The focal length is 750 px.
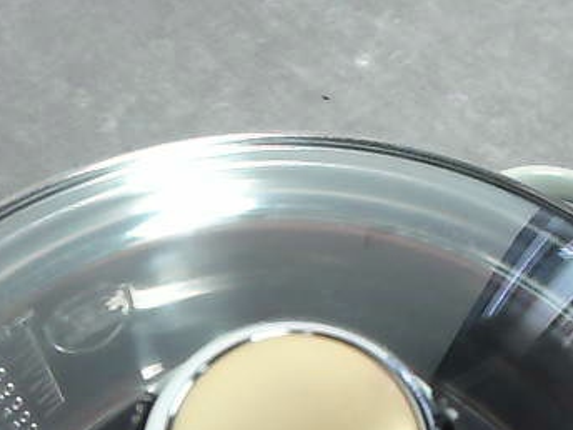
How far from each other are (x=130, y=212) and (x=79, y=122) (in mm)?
245

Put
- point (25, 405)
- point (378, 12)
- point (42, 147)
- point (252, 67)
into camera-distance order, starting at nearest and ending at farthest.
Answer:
point (25, 405)
point (42, 147)
point (252, 67)
point (378, 12)

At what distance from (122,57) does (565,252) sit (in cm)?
33.6

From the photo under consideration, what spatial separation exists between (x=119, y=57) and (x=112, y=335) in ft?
0.98

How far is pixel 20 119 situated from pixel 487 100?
0.865ft

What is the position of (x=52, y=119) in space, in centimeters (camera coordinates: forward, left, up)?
(42.8, 13.0, 5.3)

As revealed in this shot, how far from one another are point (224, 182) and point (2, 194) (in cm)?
23.0

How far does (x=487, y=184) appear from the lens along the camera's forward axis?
19.8 cm

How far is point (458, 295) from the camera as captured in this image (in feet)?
0.64

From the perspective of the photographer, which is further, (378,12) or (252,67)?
(378,12)

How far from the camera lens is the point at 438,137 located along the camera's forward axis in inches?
16.62

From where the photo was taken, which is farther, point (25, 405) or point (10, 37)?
point (10, 37)

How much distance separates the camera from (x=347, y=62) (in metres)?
0.46

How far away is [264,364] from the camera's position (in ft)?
0.35

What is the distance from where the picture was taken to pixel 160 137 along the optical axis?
0.42 m

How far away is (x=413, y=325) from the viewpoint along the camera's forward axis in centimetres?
19.8

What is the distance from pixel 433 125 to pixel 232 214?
0.821 feet

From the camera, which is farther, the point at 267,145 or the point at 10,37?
the point at 10,37

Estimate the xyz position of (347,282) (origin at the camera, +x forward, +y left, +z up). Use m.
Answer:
(0.201, -0.016, -0.018)

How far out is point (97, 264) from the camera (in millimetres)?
195

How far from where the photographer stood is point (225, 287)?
20.2 centimetres

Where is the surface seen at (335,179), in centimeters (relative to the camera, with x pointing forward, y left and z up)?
(20.5, -1.3, 1.0)

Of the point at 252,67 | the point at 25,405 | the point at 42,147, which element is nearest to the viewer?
the point at 25,405
